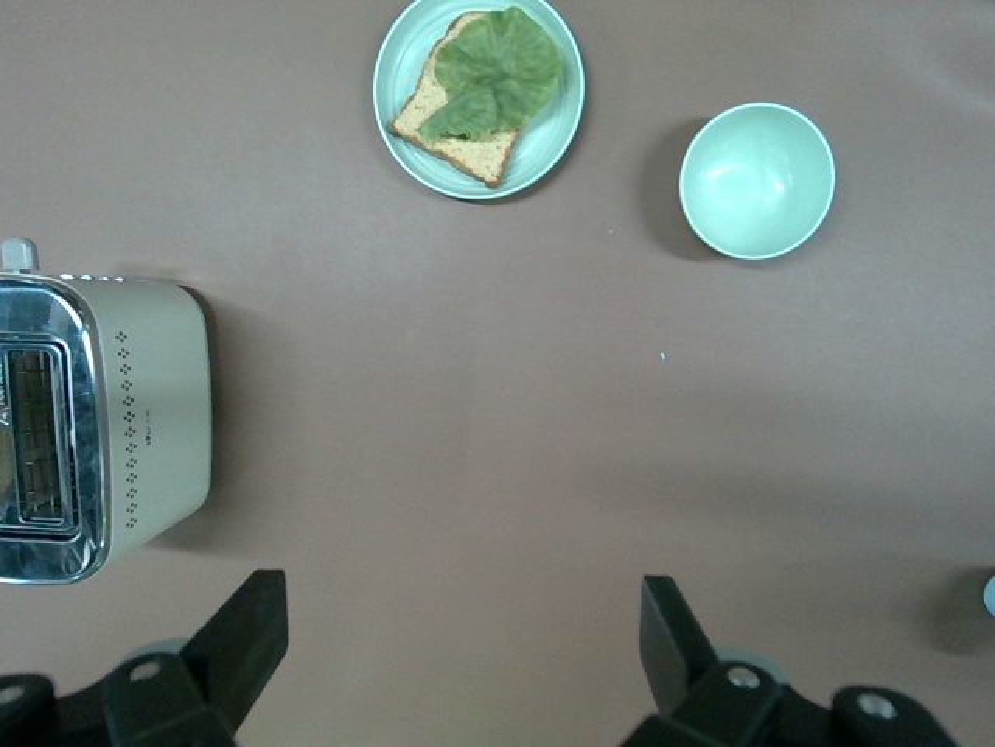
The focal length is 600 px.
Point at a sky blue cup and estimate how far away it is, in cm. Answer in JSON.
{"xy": [757, 170], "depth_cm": 56.5}
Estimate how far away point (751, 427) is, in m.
0.61
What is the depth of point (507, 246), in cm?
60.4
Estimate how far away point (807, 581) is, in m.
0.63
